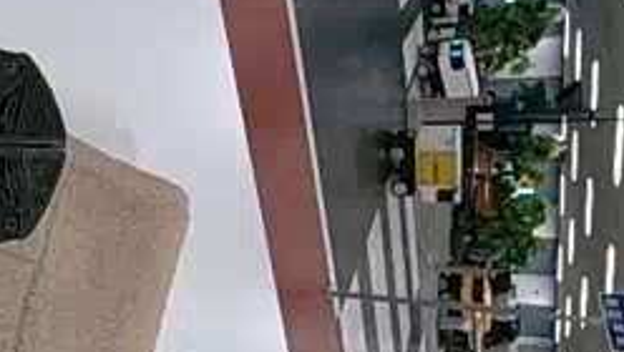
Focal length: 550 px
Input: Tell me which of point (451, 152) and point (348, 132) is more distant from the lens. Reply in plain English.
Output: Out of point (451, 152) and point (348, 132), the one further from the camera is point (451, 152).
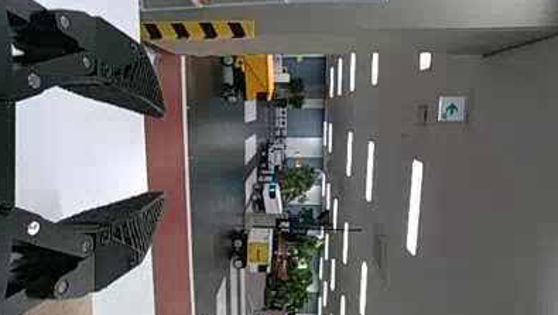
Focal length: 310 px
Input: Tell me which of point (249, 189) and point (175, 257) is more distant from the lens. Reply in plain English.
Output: Out of point (249, 189) and point (175, 257), the one further from the camera is point (249, 189).
